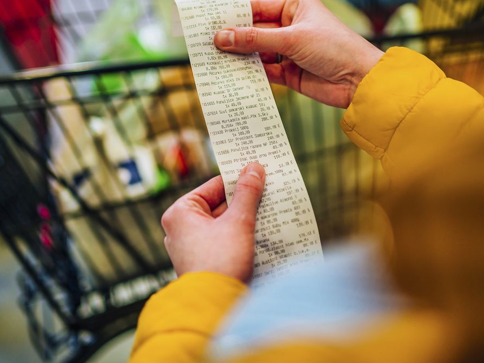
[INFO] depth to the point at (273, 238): 52 cm
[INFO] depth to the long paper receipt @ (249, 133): 56 cm
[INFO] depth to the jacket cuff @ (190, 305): 43 cm
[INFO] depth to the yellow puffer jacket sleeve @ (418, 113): 56 cm
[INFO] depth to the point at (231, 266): 47 cm
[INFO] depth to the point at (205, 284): 44 cm
